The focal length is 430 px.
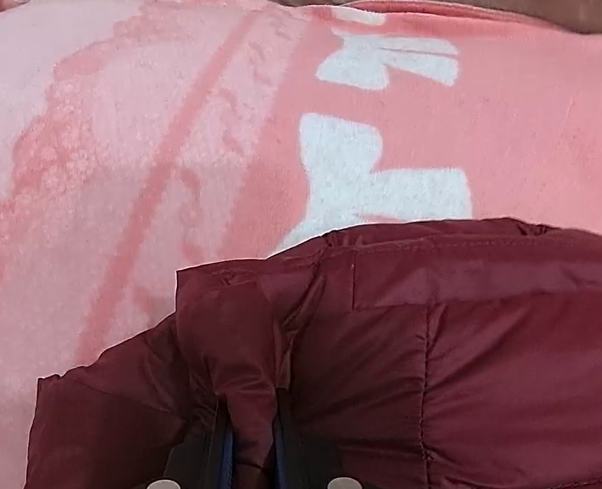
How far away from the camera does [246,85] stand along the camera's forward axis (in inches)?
8.89

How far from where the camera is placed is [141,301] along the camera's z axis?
0.510 ft

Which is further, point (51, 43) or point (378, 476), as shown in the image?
point (51, 43)

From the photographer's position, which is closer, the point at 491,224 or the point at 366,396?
the point at 366,396

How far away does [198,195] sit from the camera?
18.3 cm

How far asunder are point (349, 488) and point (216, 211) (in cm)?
13.2

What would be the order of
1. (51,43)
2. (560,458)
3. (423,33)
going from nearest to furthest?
1. (560,458)
2. (51,43)
3. (423,33)

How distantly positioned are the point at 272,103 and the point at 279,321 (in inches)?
5.26

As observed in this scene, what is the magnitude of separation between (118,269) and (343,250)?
8.8 centimetres

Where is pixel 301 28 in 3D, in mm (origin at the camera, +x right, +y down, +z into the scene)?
(4, -156, 284)

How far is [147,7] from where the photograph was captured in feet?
0.866

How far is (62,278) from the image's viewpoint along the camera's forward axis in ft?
0.504

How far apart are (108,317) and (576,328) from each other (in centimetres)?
17.5

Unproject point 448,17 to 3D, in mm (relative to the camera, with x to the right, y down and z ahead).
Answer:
(127, -193, 313)

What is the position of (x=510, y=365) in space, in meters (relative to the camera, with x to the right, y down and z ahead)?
(0.068, 0.036, 0.123)

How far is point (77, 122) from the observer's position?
0.590 feet

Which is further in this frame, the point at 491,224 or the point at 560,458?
the point at 491,224

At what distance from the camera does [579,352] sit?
12.5 centimetres

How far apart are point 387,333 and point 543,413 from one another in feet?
0.198

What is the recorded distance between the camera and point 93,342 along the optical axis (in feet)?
0.475

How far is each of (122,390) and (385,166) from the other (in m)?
0.151

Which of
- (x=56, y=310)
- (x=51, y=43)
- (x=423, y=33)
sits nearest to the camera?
(x=56, y=310)

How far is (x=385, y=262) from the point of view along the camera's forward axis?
14.2 centimetres
